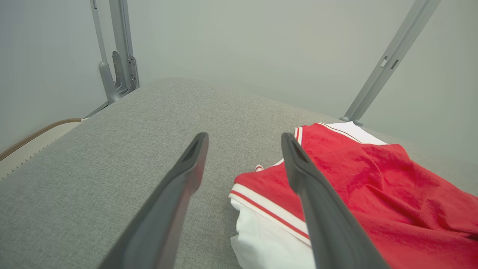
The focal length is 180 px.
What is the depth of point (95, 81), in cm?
61.5
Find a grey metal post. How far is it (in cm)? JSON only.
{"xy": [356, 109], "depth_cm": 69.7}
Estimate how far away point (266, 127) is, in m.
0.337
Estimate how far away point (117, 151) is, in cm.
24.0
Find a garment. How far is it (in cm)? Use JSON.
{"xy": [415, 214], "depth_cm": 22.3}
